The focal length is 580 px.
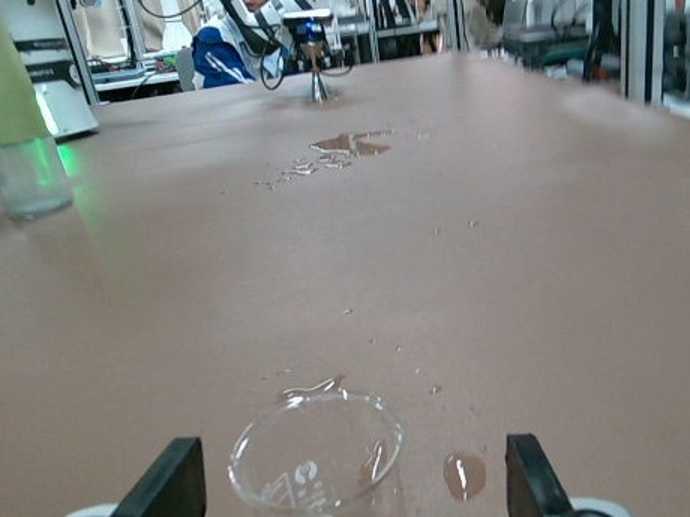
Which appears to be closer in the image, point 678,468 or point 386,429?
point 678,468

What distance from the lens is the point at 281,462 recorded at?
25.5cm

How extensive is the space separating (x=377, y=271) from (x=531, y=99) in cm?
63.4

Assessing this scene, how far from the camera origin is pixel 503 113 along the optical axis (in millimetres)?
844

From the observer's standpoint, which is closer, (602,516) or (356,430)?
(602,516)

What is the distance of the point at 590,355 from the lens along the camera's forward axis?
0.283 meters

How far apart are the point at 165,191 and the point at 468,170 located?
1.195 ft

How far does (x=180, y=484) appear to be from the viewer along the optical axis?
0.463 ft

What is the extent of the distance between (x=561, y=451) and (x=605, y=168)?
0.386 meters

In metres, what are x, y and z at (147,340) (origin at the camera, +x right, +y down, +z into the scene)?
(-0.122, 0.051, 0.374)

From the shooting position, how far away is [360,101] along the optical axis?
1.144m

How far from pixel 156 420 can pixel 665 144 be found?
1.808 feet

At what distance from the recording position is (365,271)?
1.363 ft

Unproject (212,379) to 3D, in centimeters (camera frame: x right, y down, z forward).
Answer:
(-7.1, 6.5, 32.3)

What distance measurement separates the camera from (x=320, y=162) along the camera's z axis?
2.401ft

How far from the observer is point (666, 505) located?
198 mm

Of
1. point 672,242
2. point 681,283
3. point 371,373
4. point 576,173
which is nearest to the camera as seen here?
point 371,373

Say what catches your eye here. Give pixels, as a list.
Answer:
- clear cup (320, 493)
